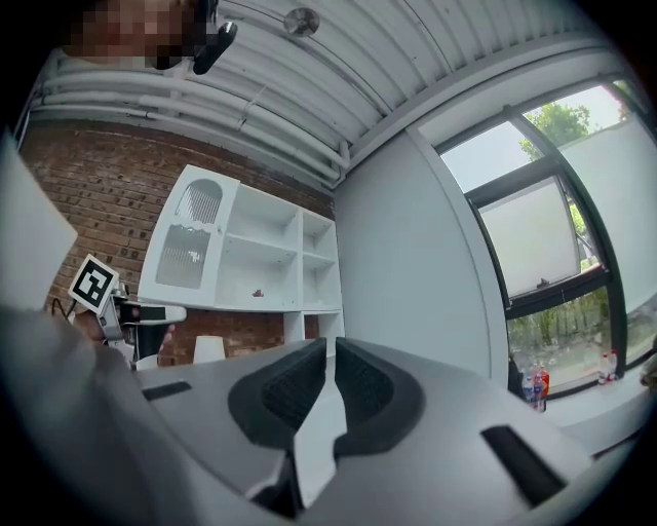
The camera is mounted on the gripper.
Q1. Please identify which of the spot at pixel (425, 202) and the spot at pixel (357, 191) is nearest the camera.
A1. the spot at pixel (425, 202)

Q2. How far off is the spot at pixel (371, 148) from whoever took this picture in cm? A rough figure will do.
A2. approximately 136cm

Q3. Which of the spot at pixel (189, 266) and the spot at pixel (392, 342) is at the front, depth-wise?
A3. the spot at pixel (189, 266)

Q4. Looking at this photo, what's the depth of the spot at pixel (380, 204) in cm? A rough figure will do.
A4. approximately 125cm

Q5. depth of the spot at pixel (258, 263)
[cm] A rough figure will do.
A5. approximately 92cm

